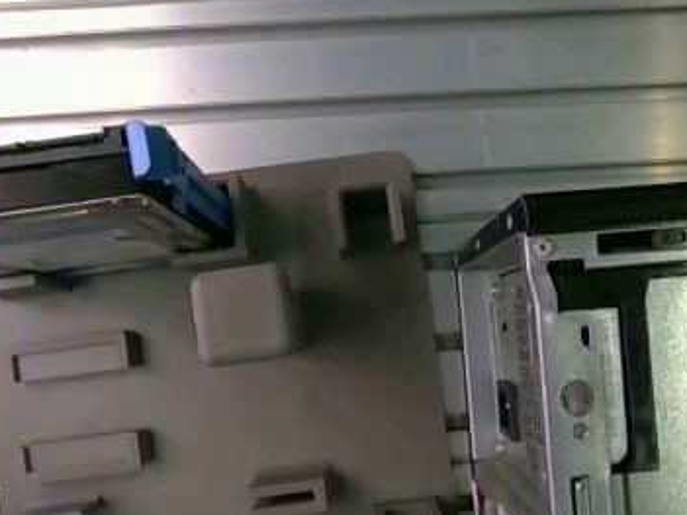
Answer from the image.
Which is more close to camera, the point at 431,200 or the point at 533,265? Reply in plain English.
The point at 533,265 is in front.

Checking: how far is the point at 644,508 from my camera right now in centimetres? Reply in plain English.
About 21.5 centimeters.

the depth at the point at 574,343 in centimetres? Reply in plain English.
Somewhere near 20.7 centimeters.

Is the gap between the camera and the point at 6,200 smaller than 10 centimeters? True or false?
False

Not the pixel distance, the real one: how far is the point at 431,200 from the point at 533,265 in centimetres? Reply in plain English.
roughly 17.4 centimeters

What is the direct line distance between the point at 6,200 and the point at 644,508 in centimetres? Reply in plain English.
About 20.7 centimeters, straight-line.

